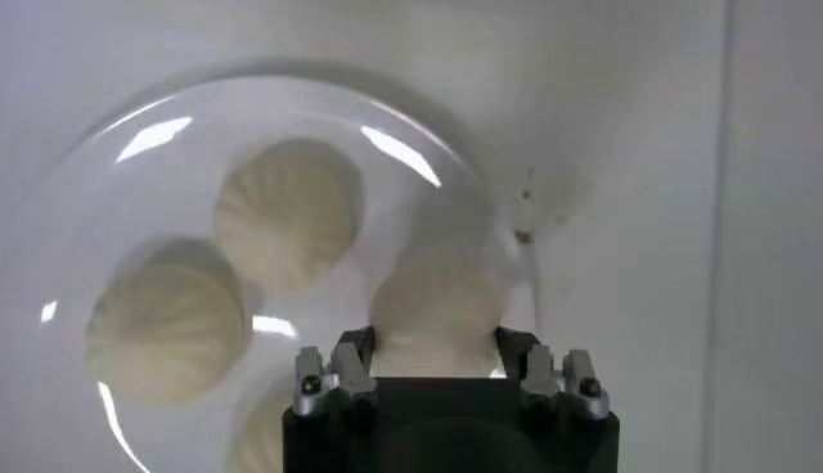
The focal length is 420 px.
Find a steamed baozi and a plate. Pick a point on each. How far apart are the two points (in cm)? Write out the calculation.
Steamed baozi: at (287, 214), depth ~ 27.6 cm
Plate: at (97, 167), depth ~ 25.4 cm
Offset in the image plane ~ 11.3 cm
Depth offset = 27.6 - 25.4 = 2.2 cm
Total distance = sqrt(offset in the image plane**2 + depth offset**2) = sqrt(11.3**2 + 2.2**2) = 11.5 cm
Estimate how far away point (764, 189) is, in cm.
34.8
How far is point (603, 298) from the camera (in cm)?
33.2
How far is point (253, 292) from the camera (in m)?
0.285
